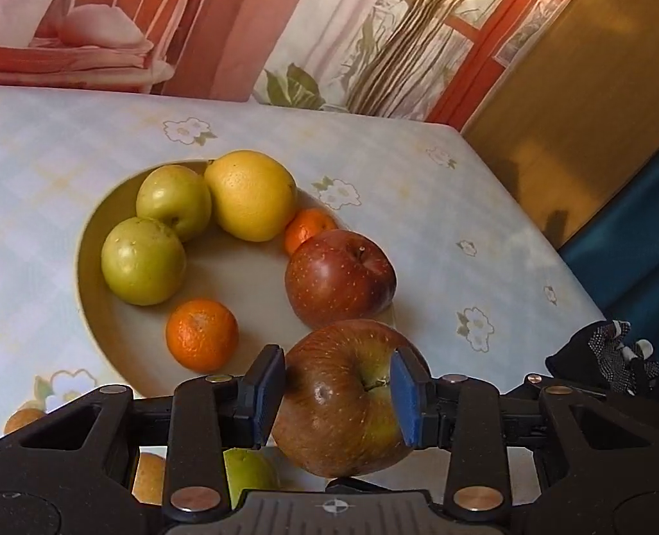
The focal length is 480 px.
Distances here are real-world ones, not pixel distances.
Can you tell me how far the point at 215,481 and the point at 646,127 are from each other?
86.9 cm

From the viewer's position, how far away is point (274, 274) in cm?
31.1

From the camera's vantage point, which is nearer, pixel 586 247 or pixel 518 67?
pixel 518 67

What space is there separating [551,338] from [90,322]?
0.389 metres

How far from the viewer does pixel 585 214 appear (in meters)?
0.826

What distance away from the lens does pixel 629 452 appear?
63mm

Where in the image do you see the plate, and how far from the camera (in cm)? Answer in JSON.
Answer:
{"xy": [88, 298], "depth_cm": 21.6}

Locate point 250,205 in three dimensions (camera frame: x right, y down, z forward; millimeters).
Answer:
(-47, -37, 285)

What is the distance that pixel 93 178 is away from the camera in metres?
0.292

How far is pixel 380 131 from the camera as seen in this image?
51.9 cm

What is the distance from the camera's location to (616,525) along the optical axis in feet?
0.163

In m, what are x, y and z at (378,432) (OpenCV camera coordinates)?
(0.015, 0.053, 0.149)

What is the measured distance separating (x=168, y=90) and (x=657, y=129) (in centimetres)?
77.2

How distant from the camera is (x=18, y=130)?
0.926 feet

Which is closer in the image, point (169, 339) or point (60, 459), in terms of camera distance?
point (60, 459)

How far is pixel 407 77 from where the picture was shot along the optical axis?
61.8 cm

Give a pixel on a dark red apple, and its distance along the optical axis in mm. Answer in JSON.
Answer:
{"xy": [343, 407], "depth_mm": 148}

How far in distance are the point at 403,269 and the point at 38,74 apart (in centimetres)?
39.5

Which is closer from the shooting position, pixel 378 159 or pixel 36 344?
pixel 36 344
